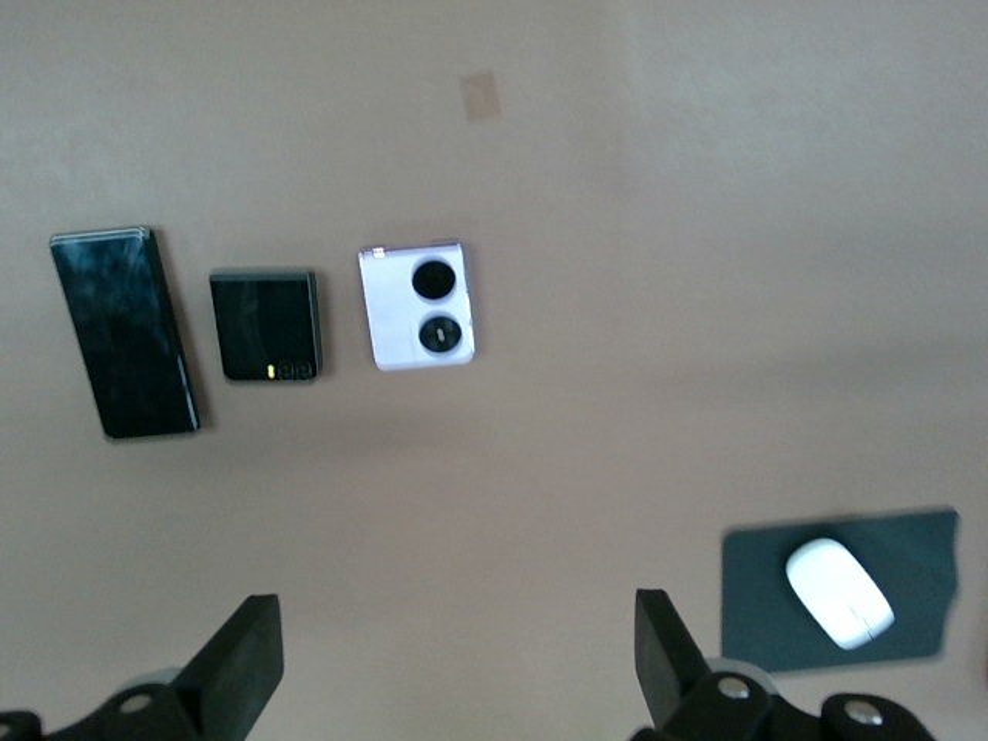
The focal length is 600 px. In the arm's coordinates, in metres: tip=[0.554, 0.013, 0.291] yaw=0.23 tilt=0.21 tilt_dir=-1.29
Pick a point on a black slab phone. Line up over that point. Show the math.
Black slab phone: pixel (111, 274)
Spot straight below the gripper: (480, 339)
Offset right in the picture ~ -0.263 m
Offset up in the picture ~ 0.057 m
Picture right, in the arm's axes = (cos(yaw), sin(yaw)) = (cos(0.23), sin(0.23)) = (0.974, 0.228)
Picture up, in the arm's axes = (-sin(yaw), cos(yaw)) = (-0.228, 0.974)
Move = offset right * picture right + offset up * picture up = -0.263 * (0.974, 0.228) + 0.057 * (-0.228, 0.974) = (-0.269, -0.004) m
New position = tip + move = (0.554, 0.013) + (-0.269, -0.004) = (0.285, 0.009) m
Distance to move = sqrt((-0.269)**2 + (-0.004)**2) = 0.269 m
Lined up before the move (within 0.02 m)? 0.269 >= 0.02, so no
